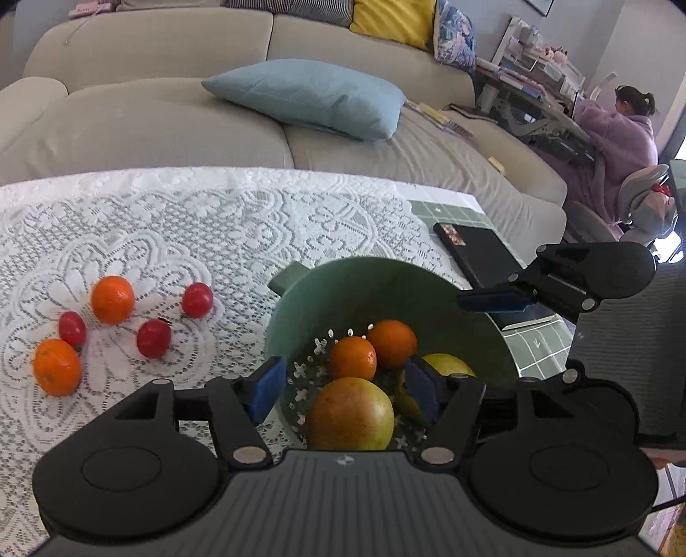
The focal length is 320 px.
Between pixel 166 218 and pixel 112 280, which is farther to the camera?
pixel 166 218

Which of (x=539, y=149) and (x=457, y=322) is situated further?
(x=539, y=149)

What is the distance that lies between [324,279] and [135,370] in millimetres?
178

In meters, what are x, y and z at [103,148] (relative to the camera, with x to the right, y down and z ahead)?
(-0.435, -0.249, 0.413)

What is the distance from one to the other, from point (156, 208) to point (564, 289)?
427mm

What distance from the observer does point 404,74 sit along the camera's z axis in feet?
3.612

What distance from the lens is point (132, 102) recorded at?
1.762 feet

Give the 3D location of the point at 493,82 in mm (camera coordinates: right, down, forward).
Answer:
(743, -1019, 1240)

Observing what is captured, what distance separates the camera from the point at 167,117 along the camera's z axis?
1.711 feet

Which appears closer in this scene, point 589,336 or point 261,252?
point 589,336

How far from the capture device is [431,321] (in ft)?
0.945

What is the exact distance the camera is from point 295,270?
0.231 m

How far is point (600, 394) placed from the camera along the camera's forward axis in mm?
89

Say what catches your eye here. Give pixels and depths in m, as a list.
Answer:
- green colander [429,291]: 0.282 m
- black phone-like slab [480,253]: 0.473 m
- blue cushion [309,97]: 0.589 m

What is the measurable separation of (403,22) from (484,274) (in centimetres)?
118.6

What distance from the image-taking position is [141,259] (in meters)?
0.294

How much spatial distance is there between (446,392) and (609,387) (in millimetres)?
70

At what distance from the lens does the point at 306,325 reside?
0.260m
